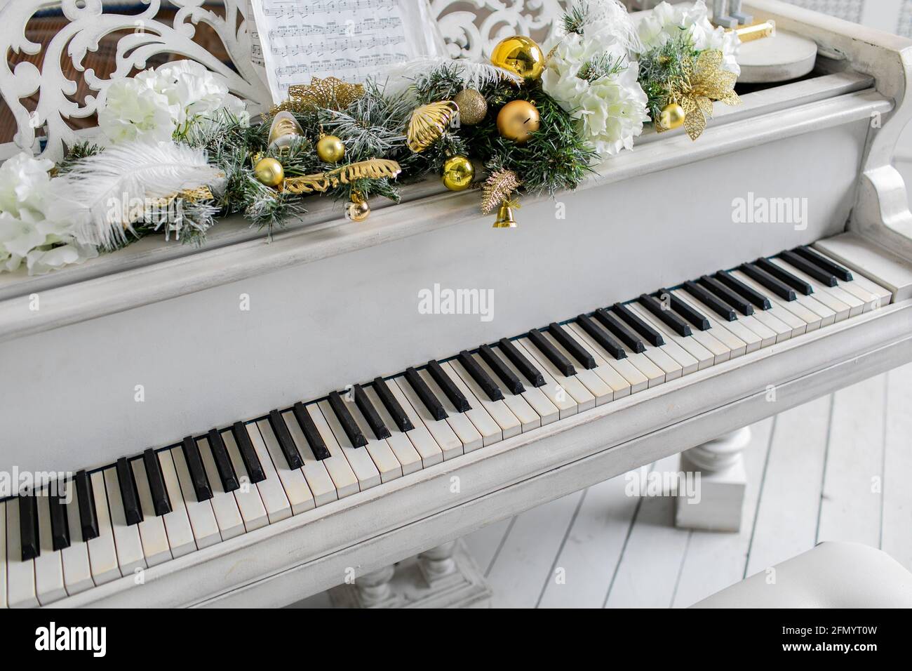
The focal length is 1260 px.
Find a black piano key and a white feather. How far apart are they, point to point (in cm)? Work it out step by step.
Black piano key: pixel (85, 506), depth ≈ 152.5 cm
White feather: pixel (126, 186), depth ≈ 145.3 cm
Difference in the image plane ≈ 38.5 cm
Depth difference = 152.5 - 145.3 = 7.2 cm
Distance = sqrt(difference in the image plane^2 + depth difference^2) = sqrt(38.5^2 + 7.2^2) = 39.2 cm
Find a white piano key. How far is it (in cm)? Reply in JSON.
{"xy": [104, 537], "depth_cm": 150.3}
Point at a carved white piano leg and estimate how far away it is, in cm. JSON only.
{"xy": [420, 583], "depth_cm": 220.7}
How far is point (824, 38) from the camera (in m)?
1.939
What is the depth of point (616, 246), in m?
1.807
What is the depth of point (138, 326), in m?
1.536
